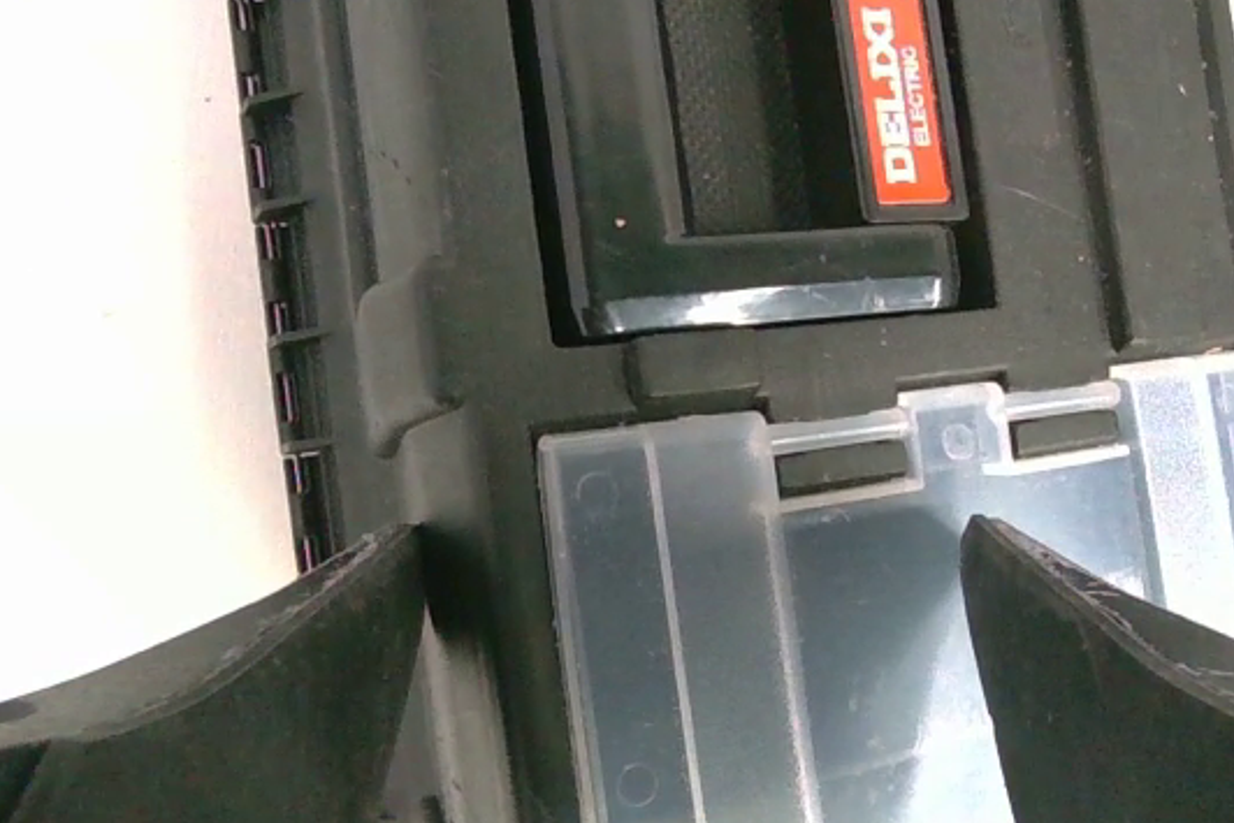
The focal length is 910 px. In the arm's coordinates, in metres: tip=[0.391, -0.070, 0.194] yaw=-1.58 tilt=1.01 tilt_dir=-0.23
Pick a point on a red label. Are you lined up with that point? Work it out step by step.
Red label: at (894, 75)
Where the gripper would land if lowered vertically: (667, 541)
Error right in the picture ≈ 0.049 m
Error up in the picture ≈ 0.096 m
Picture right, in the arm's axes = (cos(yaw), sin(yaw)) = (cos(-1.58), sin(-1.58)) = (-0.009, -1.000)
Picture up, in the arm's axes = (-sin(yaw), cos(yaw)) = (1.000, -0.009)
Move = error right × picture right + error up × picture up = 0.049 × (-0.009, -1.000) + 0.096 × (1.000, -0.009) = (0.096, -0.050) m
Target = tip + move = (0.391, -0.070) + (0.096, -0.050) = (0.487, -0.120) m
Length of the move = √(0.096² + (-0.050)²) = 0.108 m
Lined up (within 0.02 m)? 0.108 ≥ 0.02, so no
